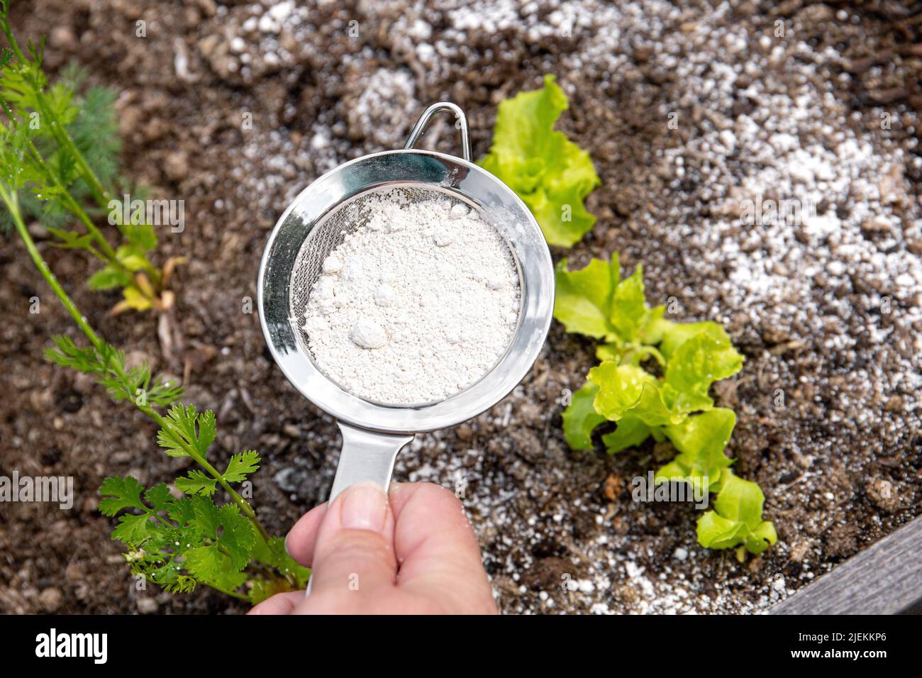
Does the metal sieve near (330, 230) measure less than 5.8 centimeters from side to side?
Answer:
no
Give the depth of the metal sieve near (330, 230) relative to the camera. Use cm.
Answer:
32.6 centimeters
